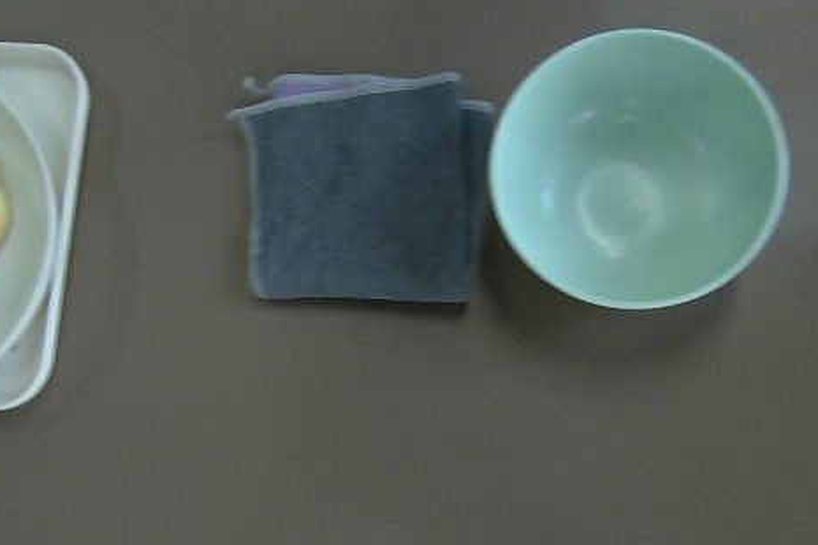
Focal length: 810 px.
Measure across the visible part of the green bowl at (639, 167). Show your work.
Actual span ≈ 13.9 cm
Edge pixels: (489, 169), (788, 169)
Span in pixels = 788 − 489 = 299 px
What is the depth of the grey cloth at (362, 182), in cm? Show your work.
Actual span ≈ 12.7 cm
Edge pixels: (362, 74), (362, 299)
Span in pixels = 299 − 74 = 225 px
Distance = focal length × actual span ÷ span in pixels = 810 × 12.7 ÷ 225 = 45.7 cm
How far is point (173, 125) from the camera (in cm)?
47.3
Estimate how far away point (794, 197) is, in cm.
42.1
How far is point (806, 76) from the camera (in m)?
0.426
